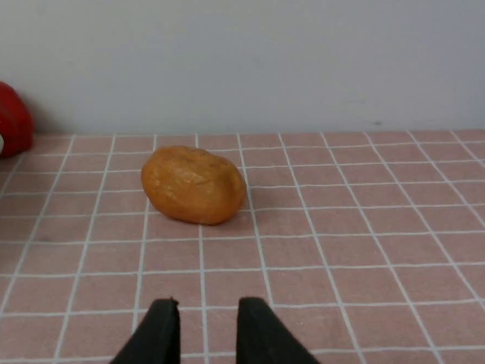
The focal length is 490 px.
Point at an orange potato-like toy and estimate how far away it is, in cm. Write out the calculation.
Pixel: (194, 188)
Opposite edges: (141, 174), (245, 195)
Apparent size = √((245 - 141)² + (195 - 174)²) = 106 px
Actual size ≈ 9.3 cm
Depth = focal length × actual size / apparent size = 490 × 9.3 / 106 = 43.0 cm
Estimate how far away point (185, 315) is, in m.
0.347
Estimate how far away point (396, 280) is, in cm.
36.6
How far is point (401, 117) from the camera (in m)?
0.574
